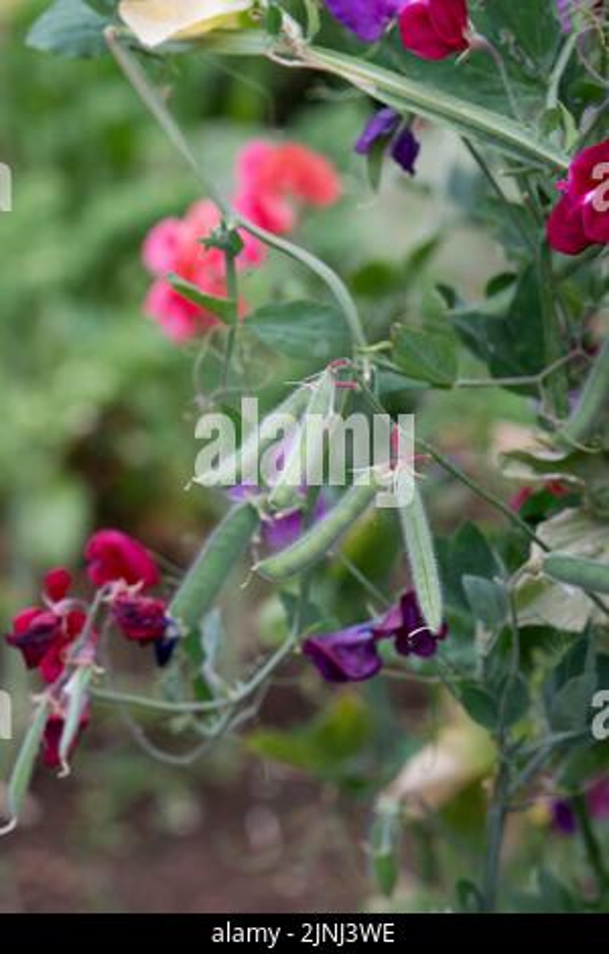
Going straight from the flower stem located at [220, 197] to the green seed pod located at [423, 561] covers 6 in.
The z-distance from the camera to the flower stem located at [220, 197] is 37 in.
From where the picture was taken, the green stem located at [433, 106] is about 35 in away.
Straight-line distance, the purple flower located at [364, 642] to the green stem located at [433, 106]: 8 in.
The vector from the spot at [230, 386] to the spot at [149, 614] has a length of 4 in.
